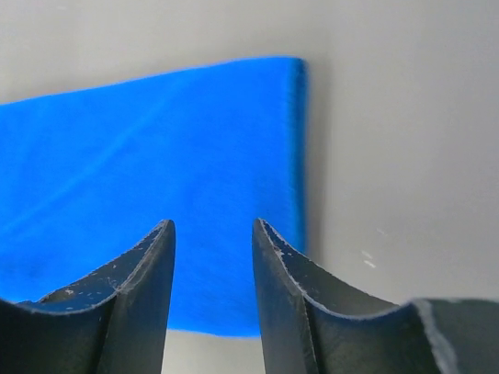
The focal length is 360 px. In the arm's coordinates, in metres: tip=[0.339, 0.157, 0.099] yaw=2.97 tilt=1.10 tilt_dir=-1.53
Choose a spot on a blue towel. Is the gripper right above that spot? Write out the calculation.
Blue towel: pixel (72, 175)
Going straight down, the gripper lands at: (265, 233)
Gap right in the image ≈ -0.153 m
Gap up in the image ≈ 0.047 m
Image right, in the arm's axes = (cos(yaw), sin(yaw)) = (cos(2.97), sin(2.97)) = (-0.985, 0.171)
Image up, in the arm's axes = (-sin(yaw), cos(yaw)) = (-0.171, -0.985)
Move = gap right * image right + gap up * image up = -0.153 * (-0.985, 0.171) + 0.047 * (-0.171, -0.985) = (0.143, -0.072) m
Goal = tip + move = (0.339, 0.157) + (0.143, -0.072) = (0.482, 0.085) m
Distance to move = sqrt(0.143^2 + (-0.072)^2) = 0.160 m
Lined up (within 0.02 m)? 0.160 >= 0.02, so no
